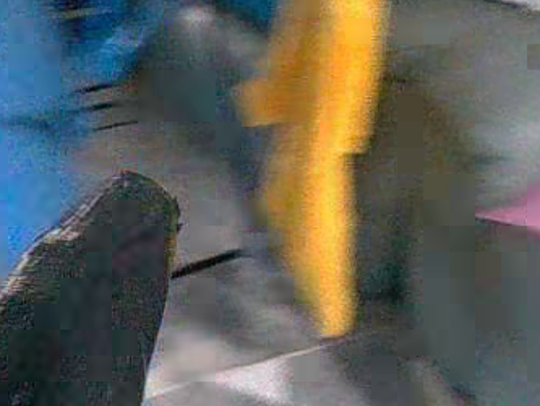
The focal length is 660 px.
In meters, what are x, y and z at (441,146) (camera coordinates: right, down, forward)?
(0.222, -0.073, 0.837)

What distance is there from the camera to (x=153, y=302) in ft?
0.31

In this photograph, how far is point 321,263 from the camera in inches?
32.49

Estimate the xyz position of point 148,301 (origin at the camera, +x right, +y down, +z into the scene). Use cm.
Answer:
(-1.6, 1.3, 9.1)

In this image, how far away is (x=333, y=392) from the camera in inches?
40.47

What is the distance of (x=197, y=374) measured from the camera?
41.93 inches

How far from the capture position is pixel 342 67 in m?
0.72

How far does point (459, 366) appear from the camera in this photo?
93.7cm

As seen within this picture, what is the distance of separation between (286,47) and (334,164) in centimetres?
15.8

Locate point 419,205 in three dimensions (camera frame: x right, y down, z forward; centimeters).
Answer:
(20.7, 0.3, 90.1)

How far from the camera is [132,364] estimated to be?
0.281 feet

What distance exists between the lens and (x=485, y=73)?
0.80 m

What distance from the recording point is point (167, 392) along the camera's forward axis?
1.04 meters
